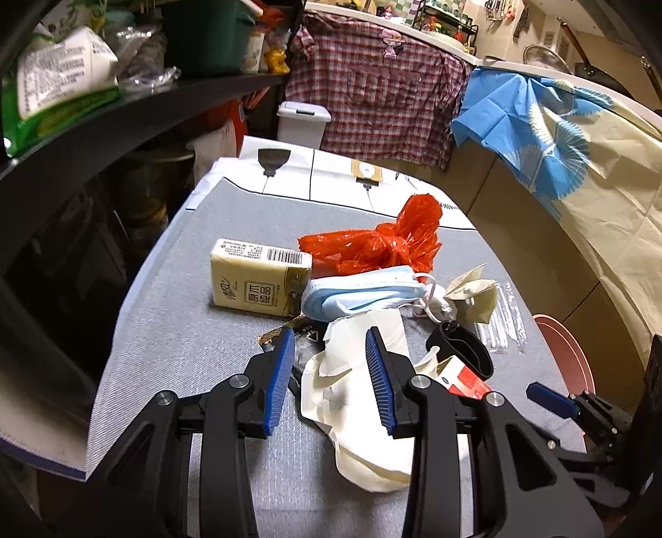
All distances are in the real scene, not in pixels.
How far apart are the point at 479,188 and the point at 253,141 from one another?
33.49 inches

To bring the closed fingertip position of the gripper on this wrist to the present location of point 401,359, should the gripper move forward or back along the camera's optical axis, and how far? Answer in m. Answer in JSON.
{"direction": "back", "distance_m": 0.037}

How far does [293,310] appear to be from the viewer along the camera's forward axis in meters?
0.20

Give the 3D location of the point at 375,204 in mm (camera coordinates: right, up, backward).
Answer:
(68, 103, -388)

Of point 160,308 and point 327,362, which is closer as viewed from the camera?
point 327,362

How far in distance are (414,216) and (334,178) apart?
21.1 centimetres

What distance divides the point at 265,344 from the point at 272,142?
0.35 m

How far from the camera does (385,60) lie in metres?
0.78

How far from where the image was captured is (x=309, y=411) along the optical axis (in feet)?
0.47

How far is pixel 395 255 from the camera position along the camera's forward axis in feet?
0.72

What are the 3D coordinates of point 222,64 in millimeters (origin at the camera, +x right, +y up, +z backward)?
(-188, 353, -301)

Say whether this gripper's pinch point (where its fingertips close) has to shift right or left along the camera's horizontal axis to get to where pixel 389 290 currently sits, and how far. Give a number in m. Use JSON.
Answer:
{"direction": "right", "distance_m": 0.042}

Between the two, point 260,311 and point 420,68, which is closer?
point 260,311

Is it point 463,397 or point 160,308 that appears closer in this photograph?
point 463,397

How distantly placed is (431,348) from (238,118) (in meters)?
0.74

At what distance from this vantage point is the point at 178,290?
0.618ft

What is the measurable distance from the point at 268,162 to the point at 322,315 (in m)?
0.32

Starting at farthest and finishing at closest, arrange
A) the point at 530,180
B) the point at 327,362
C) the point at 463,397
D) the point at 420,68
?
the point at 420,68
the point at 530,180
the point at 327,362
the point at 463,397

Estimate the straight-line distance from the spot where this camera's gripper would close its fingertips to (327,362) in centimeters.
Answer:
2.5

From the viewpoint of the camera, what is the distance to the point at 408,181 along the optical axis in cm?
44.5

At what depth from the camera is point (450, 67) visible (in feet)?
2.50

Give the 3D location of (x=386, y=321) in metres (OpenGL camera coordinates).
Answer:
(0.037, -0.035, -0.166)

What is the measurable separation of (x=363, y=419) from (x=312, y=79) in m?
1.14

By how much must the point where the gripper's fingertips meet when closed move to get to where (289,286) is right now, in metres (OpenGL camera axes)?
(-0.030, 0.023, -0.051)

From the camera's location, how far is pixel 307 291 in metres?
0.17

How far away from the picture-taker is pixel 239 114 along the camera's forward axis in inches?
23.91

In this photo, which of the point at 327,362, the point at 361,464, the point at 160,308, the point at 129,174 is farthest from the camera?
the point at 129,174
